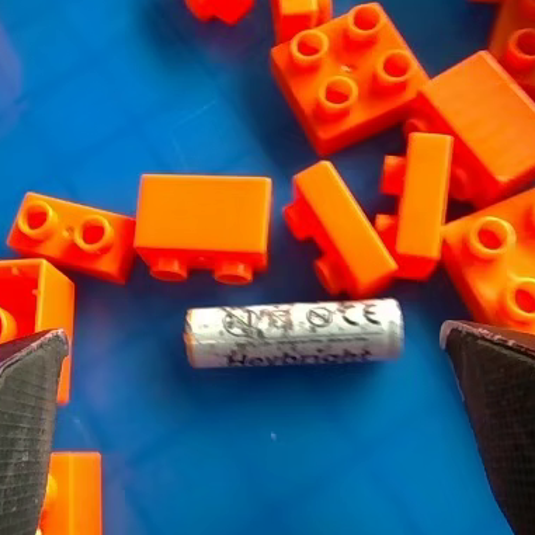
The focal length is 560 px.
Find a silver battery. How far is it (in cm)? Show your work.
Position in the image: (332, 332)
Edge pixels: (184, 339), (402, 329)
Apparent span = √((402 - 184)² + (339 - 329)²) = 218 px
Actual span ≈ 4.7 cm
Depth = focal length × actual span / apparent span = 560 × 4.7 / 218 = 12.1 cm
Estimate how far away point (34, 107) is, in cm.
16.3
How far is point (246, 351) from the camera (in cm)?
12.3
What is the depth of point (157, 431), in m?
0.13
